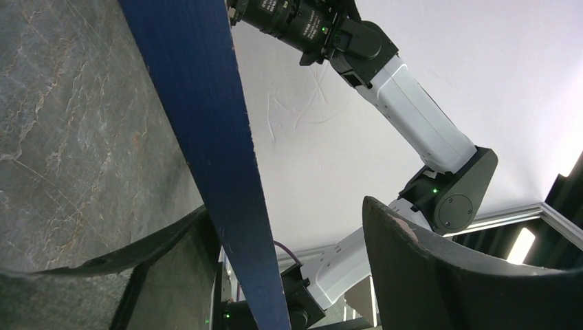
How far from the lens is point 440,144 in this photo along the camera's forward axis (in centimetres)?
40.4

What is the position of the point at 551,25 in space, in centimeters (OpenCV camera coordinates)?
(51.0, -28.1, 59.0)

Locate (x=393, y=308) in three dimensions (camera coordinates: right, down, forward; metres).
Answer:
(0.033, 0.048, 0.100)

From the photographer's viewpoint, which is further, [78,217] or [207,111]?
[78,217]

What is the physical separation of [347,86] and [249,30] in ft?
0.71

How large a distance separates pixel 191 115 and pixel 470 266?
71 mm

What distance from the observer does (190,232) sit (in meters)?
0.10

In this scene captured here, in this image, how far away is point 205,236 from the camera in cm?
11.4

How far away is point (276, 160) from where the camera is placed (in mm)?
656

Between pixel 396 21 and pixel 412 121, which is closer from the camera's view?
pixel 412 121

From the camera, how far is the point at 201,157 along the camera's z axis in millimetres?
76

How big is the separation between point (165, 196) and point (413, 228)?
27.9 cm

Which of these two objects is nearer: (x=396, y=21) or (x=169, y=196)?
(x=169, y=196)

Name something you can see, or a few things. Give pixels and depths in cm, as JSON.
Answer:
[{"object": "blue rail", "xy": [214, 137], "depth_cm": 7.3}]

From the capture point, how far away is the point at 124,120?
249 millimetres

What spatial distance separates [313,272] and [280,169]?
0.29m

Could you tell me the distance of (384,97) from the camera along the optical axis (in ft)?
1.24

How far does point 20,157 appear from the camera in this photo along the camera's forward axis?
137 millimetres
